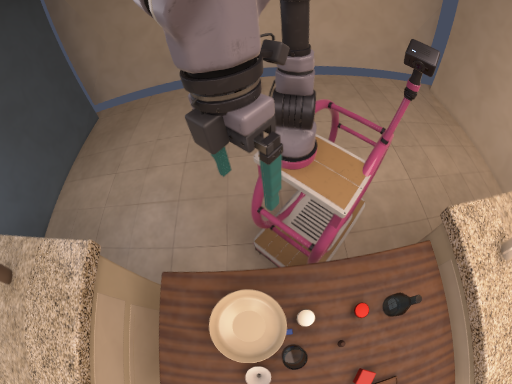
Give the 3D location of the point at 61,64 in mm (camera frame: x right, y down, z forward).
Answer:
(-2801, -1836, 1902)

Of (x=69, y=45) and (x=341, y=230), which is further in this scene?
(x=69, y=45)

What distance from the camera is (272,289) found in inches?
27.13

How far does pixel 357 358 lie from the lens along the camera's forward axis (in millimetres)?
521

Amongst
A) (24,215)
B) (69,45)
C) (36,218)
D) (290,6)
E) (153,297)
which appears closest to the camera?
(290,6)

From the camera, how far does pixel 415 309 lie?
0.574m

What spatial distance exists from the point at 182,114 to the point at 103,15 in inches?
89.00

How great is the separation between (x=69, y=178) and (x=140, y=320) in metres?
2.504

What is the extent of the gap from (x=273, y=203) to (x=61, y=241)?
97.9 centimetres

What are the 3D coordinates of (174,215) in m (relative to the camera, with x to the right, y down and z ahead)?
(-0.711, 0.205, 1.828)

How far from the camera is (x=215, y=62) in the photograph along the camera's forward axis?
12.8 cm

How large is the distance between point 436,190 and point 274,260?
6.003 feet

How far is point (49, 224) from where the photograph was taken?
6.132 ft

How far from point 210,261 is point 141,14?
3.470 meters

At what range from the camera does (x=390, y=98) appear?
2.623 meters

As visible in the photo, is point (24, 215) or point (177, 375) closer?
point (177, 375)

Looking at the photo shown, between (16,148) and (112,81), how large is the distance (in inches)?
88.01

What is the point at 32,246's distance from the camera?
2.186 ft

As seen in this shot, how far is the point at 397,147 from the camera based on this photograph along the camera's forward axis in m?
2.079

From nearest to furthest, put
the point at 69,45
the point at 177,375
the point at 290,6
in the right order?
the point at 290,6 < the point at 177,375 < the point at 69,45

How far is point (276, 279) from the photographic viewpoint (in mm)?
707

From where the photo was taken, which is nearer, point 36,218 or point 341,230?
point 341,230

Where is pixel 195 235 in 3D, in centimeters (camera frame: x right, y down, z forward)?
(-48.8, 35.1, 171.0)
